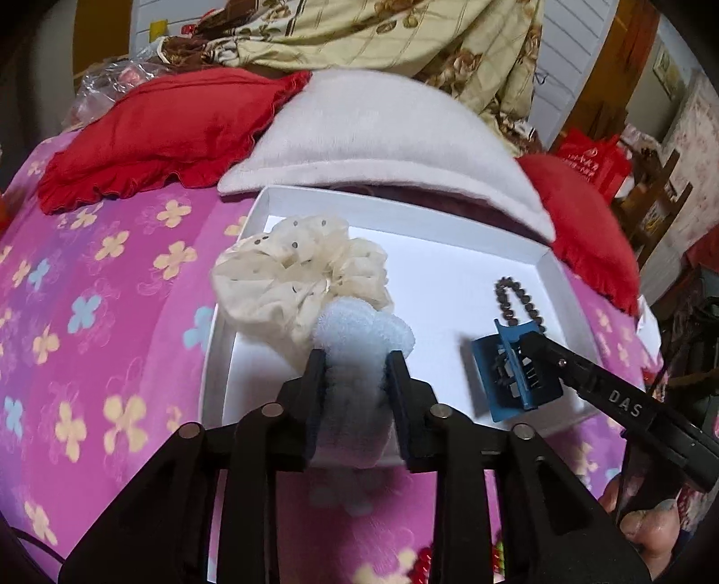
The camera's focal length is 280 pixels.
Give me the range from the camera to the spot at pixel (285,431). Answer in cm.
7.1 centimetres
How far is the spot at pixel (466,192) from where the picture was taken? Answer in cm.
26.8 centimetres
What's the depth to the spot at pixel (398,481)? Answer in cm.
14.0 centimetres
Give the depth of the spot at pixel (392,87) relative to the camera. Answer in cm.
28.9 centimetres
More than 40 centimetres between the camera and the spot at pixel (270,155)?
no
